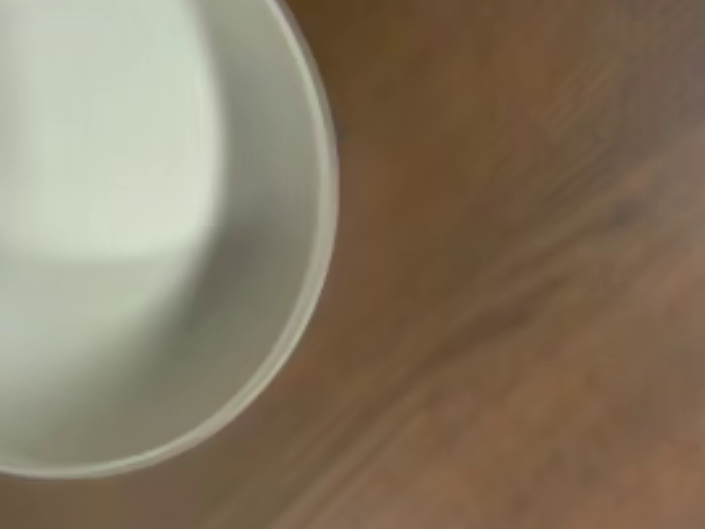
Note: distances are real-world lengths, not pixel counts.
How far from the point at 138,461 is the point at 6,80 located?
14.5 centimetres

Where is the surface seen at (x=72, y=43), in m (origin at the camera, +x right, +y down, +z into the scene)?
(-0.100, -0.079, 0.292)

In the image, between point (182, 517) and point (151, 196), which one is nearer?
point (151, 196)

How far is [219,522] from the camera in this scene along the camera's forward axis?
345mm

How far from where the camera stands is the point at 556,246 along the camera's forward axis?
0.302 metres

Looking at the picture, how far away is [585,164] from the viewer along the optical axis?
0.964 ft

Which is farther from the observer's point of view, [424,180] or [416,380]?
[416,380]

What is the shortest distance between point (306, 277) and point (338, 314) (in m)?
0.020

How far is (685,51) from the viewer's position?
281 millimetres

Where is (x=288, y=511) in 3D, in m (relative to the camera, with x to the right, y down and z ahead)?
(-0.026, 0.096, 0.341)

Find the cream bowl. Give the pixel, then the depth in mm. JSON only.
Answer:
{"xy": [30, 140], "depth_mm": 304}

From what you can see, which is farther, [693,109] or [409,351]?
[409,351]

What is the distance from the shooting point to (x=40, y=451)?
0.299 m

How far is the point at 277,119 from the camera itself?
295 millimetres

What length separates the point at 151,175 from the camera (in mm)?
305

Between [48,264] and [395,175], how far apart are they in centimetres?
13.6

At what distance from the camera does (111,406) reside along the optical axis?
12.27 inches

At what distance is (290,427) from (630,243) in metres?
0.140
